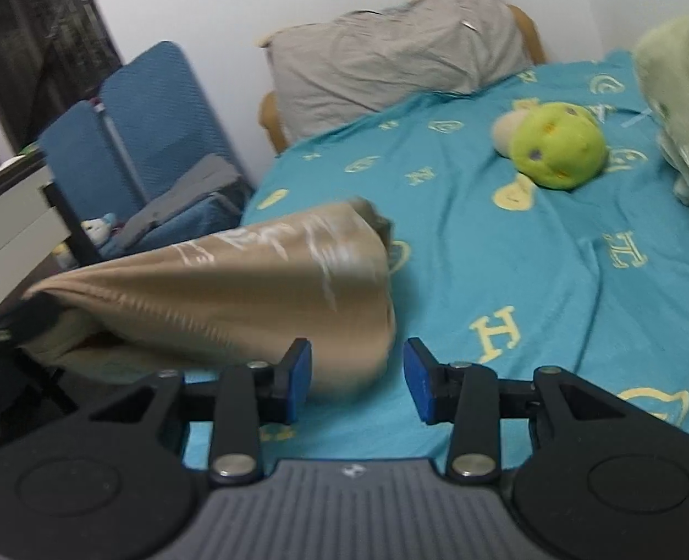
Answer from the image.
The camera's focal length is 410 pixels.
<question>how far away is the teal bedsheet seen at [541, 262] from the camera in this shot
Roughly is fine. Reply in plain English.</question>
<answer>The depth of the teal bedsheet seen at [541, 262] is 0.35m.</answer>
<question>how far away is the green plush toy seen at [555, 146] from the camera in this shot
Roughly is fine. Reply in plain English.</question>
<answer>The depth of the green plush toy seen at [555, 146] is 0.43m.</answer>
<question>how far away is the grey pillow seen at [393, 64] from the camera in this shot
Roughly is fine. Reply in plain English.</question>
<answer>The depth of the grey pillow seen at [393, 64] is 0.89m.</answer>
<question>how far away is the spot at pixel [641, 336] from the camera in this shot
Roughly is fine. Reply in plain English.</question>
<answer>The depth of the spot at pixel [641, 336] is 0.25m.</answer>
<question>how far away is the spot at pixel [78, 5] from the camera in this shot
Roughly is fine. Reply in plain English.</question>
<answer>The depth of the spot at pixel [78, 5] is 1.03m.</answer>
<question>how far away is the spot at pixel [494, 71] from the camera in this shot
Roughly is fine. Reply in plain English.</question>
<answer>The depth of the spot at pixel [494, 71] is 0.86m.</answer>
